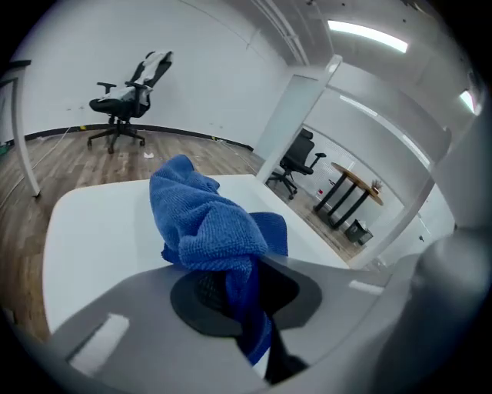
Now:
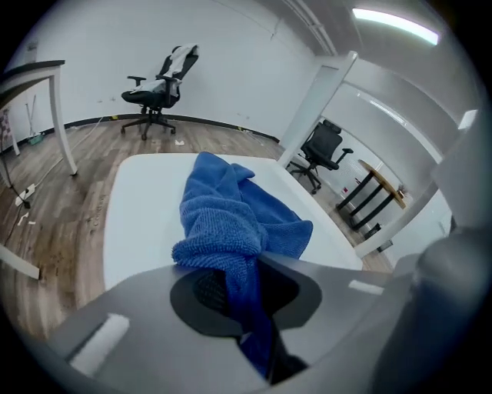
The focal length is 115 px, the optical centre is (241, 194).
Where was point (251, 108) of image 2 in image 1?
[224, 118]
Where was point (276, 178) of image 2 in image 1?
[257, 200]
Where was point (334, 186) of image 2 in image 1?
[309, 189]
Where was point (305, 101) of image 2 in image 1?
[277, 109]
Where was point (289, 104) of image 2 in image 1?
[261, 113]
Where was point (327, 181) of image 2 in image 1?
[302, 184]
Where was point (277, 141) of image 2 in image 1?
[251, 149]
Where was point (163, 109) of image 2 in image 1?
[132, 119]
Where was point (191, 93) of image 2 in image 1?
[161, 102]
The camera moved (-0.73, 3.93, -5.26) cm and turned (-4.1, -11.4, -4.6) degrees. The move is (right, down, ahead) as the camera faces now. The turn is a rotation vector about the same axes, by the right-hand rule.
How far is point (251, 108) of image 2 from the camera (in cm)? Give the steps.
In image 1: (224, 118)
Lens distortion: too large to triangulate
Estimated depth: about 209.4 cm
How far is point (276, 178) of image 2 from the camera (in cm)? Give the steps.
In image 1: (257, 200)
Lens distortion: small
Without the rotation = (257, 200) rotated by (4.1, 11.4, 4.6) degrees = (281, 194)
Disparity in y = 194 - 178 = 16 px
Pixels from centre = 194 - 194 = 0 px
Depth = (focal length * move down - pixels from centre * move ahead) / disparity = (115 * 3.93 - 0 * (-5.26)) / 16 = (451.95 - 0) / 16 = 451.95 / 16 = 28.2 cm
